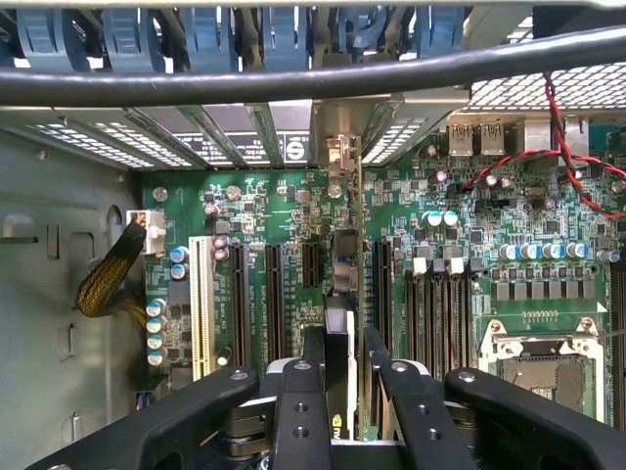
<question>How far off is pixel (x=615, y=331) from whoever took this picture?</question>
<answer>21.4cm</answer>
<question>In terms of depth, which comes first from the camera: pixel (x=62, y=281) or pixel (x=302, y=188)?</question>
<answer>Pixel (x=62, y=281)</answer>
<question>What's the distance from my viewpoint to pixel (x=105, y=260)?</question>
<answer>15.6cm</answer>
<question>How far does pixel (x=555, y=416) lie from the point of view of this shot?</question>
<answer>8.3cm</answer>
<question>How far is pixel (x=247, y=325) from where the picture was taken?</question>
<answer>22.2cm</answer>
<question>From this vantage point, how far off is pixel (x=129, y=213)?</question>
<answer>19.9cm</answer>
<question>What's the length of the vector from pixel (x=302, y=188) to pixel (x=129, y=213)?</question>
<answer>9.5cm</answer>
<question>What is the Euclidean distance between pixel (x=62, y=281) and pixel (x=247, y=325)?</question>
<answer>9.7cm</answer>
